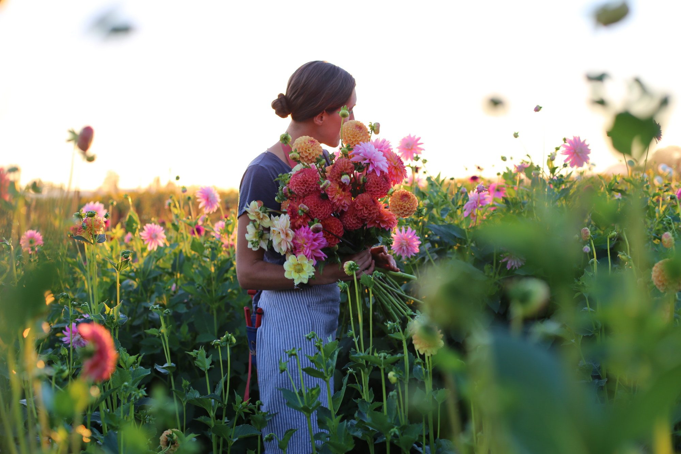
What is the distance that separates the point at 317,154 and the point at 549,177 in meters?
1.34

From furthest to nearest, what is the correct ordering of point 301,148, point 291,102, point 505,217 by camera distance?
point 291,102, point 301,148, point 505,217

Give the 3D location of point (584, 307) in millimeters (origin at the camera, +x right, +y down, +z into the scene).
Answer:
(898, 295, 1972)

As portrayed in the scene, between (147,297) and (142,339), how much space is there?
207mm

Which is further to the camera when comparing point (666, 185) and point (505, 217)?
point (666, 185)

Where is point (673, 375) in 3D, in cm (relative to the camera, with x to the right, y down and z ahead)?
(17, 7, 27)

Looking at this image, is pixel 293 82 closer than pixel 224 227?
Yes

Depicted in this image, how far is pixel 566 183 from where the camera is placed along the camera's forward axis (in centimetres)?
256

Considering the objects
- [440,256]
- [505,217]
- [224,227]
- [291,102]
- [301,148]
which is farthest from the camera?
[224,227]

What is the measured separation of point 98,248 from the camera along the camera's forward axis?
2.68 m

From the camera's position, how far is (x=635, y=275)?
2.89 feet

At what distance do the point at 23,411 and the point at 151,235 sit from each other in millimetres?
2057

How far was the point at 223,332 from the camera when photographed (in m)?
2.50

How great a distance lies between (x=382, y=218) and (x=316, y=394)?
61cm

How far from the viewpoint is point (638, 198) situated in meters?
0.31

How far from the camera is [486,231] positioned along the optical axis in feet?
0.88

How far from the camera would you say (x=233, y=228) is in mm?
2938

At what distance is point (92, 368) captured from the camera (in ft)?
1.50

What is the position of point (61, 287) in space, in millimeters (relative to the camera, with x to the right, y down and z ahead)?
(-731, 159, 1400)

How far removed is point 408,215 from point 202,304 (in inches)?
50.3

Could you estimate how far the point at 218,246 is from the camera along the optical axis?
2.77 meters

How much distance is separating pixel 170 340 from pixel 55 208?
69.1 inches
